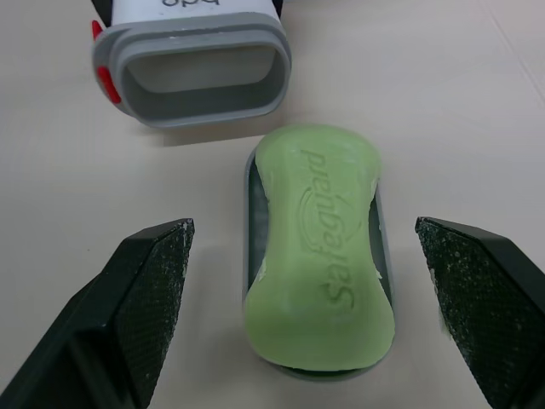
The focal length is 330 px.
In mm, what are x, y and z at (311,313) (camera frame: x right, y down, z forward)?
(10, 30, 93)

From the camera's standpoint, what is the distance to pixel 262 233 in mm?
129

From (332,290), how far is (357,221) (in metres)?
0.025

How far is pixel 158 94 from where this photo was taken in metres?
0.128

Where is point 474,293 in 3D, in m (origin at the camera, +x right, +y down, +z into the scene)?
(0.044, 0.020, 0.073)

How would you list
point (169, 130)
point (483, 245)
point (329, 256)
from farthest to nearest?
point (169, 130), point (329, 256), point (483, 245)

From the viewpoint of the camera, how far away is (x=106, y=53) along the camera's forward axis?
10.9cm

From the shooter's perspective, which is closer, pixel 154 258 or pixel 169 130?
pixel 154 258

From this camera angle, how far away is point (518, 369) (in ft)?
0.201

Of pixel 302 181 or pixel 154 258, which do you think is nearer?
pixel 154 258

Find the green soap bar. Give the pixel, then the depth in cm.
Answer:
(319, 269), 9.8 cm

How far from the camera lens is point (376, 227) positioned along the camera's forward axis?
0.133 m

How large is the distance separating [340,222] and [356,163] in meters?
0.026

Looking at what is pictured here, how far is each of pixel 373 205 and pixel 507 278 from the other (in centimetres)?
7.6

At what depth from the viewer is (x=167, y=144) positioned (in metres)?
0.150

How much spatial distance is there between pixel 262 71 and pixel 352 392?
11.6 centimetres

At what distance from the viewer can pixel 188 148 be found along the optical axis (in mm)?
149

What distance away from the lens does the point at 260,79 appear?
0.430ft
